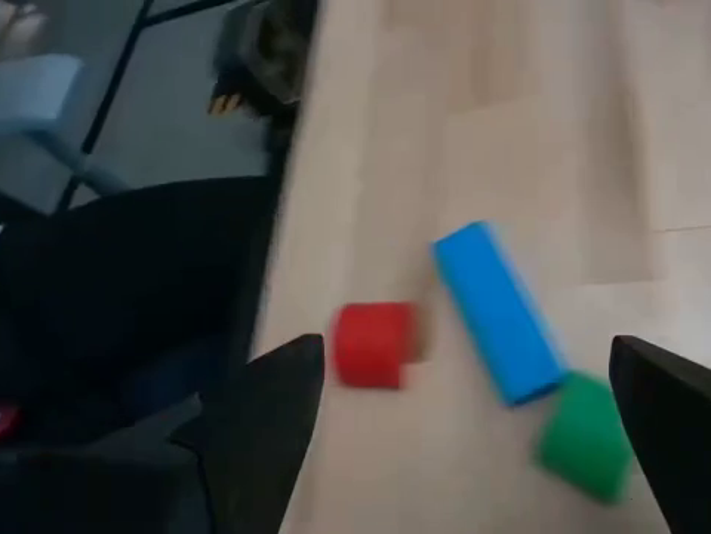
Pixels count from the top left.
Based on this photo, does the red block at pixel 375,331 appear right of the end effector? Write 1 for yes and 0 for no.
0
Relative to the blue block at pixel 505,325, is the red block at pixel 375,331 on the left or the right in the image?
Left.
